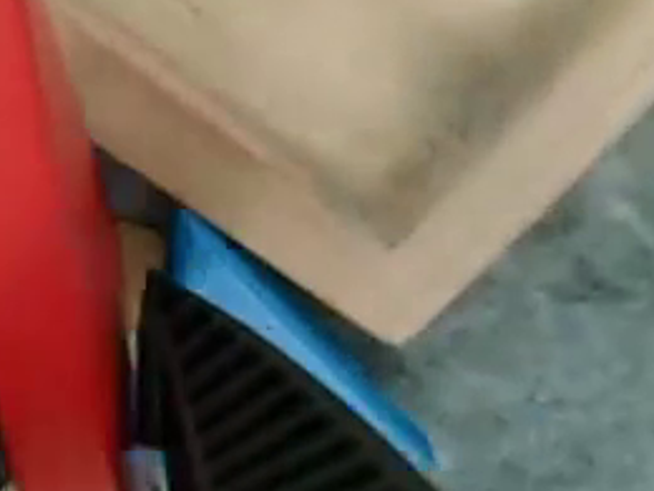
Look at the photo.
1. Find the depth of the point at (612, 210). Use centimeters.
Around 14.7 cm.
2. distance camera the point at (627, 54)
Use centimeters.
13.6 cm, roughly.
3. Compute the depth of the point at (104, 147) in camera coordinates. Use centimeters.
It's 13.0 cm away.
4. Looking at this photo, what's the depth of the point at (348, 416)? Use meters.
0.106 m, roughly.
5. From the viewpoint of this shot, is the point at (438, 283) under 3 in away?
no
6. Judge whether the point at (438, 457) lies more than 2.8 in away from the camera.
yes
